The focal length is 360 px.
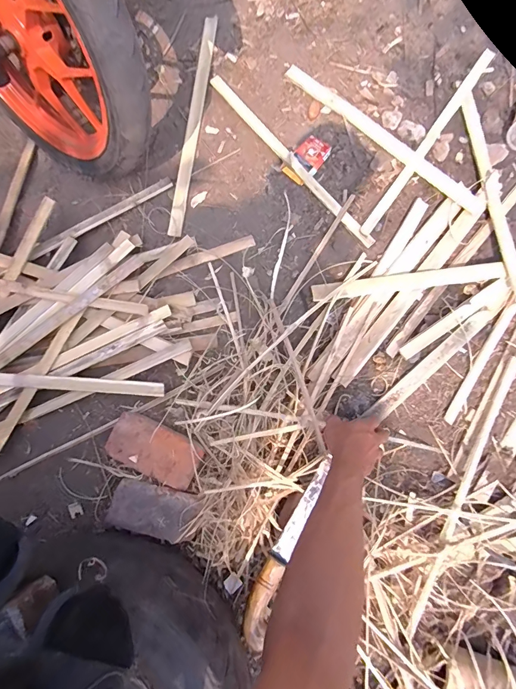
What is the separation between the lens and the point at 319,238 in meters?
0.764

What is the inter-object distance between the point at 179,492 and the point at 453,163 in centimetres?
89.6

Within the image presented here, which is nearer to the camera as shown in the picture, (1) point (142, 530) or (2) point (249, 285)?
(1) point (142, 530)

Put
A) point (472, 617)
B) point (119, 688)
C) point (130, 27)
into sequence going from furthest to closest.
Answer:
point (472, 617)
point (130, 27)
point (119, 688)

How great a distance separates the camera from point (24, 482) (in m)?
0.710

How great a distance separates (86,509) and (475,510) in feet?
2.377

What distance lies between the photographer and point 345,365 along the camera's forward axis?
0.698 metres

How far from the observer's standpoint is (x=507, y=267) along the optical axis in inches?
28.36

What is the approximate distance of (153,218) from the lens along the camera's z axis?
78.1 cm

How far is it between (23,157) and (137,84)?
433 millimetres

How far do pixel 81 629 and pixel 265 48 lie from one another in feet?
3.732

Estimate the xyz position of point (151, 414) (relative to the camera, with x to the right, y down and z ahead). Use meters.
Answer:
(-0.214, 0.141, 0.725)

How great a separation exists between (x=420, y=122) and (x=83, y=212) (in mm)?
774

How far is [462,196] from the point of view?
0.757 m

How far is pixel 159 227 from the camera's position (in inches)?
30.75

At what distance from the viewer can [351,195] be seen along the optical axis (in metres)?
0.766

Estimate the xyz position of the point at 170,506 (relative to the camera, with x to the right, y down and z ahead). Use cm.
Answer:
(-15.8, 29.2, 65.1)

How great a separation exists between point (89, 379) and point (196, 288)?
0.914ft

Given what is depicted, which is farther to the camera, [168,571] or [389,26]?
[389,26]

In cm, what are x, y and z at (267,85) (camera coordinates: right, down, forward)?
(2.1, -60.2, 83.9)

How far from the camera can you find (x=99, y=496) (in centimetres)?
70.2

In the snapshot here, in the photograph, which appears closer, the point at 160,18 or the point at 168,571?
the point at 168,571

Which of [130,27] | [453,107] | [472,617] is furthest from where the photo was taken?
[453,107]
